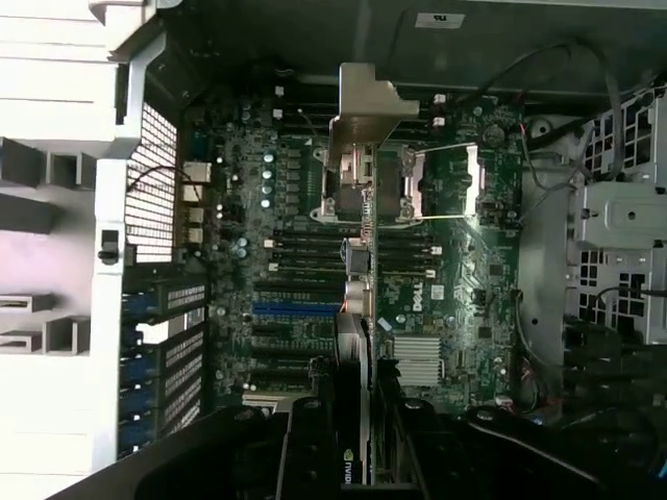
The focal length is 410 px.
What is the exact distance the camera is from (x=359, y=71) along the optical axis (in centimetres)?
11.9

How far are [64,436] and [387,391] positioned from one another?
403mm

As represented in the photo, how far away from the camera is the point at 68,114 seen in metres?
0.392

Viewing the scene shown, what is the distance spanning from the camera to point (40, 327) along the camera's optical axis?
0.384 meters

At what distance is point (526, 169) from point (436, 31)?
16.7cm

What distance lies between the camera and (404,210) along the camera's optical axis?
0.371 m

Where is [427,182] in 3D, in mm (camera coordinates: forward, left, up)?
(376, -87, 66)

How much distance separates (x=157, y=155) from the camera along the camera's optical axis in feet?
0.996

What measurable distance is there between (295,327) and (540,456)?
30.0 centimetres

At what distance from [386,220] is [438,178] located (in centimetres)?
6.2

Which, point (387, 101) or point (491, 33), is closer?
point (387, 101)

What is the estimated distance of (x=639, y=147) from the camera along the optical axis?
0.318 metres

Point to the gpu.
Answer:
(356,275)

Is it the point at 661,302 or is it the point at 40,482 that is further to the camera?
the point at 40,482

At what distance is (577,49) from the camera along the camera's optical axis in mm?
293

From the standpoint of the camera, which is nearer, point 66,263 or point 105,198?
point 105,198

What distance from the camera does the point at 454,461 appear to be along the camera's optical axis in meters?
0.080

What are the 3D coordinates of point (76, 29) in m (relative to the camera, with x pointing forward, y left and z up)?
(0.393, 0.248, 0.219)
